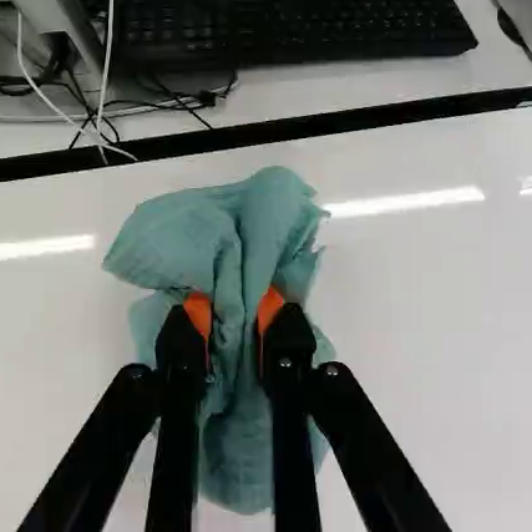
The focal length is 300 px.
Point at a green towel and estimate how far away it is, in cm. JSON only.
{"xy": [221, 242], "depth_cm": 13.2}
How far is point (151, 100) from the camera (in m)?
0.346
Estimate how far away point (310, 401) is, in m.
0.112
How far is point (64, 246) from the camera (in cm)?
31.4
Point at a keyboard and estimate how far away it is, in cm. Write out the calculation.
Location: (182, 28)
Opposite edges: (114, 31), (463, 16)
Apparent size = √((463 - 114)² + (31 - 16)²) = 349 px
Physical size ≈ 42.3 cm
Distance from the camera = focal length · physical size / apparent size = 300 · 42.3 / 349 = 36.4 cm
